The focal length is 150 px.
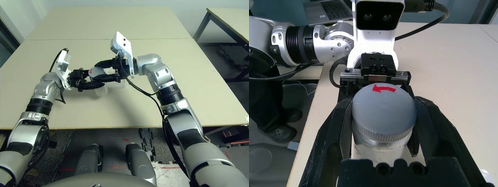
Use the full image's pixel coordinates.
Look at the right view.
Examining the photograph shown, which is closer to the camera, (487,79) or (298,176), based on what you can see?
(298,176)

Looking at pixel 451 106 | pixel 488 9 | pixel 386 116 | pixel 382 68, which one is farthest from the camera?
pixel 488 9

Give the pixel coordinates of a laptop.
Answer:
[333, 9]

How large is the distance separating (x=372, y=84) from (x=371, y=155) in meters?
0.06

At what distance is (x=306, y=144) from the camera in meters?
0.27

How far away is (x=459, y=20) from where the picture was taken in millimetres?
1459

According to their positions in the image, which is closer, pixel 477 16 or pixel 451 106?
pixel 451 106

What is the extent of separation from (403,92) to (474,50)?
1.824ft

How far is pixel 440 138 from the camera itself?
8.1cm

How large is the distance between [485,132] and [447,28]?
0.55m

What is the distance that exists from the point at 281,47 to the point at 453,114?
1.146 ft

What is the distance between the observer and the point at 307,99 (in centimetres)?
139.1

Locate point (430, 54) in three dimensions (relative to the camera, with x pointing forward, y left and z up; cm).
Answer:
(51.1, -19.8, 13.1)

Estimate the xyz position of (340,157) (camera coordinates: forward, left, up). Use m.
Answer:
(0.083, 0.016, -0.035)

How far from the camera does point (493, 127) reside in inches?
12.20

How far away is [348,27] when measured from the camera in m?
0.24

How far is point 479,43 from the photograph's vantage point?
0.58m

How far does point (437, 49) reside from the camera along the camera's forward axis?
53.6 cm
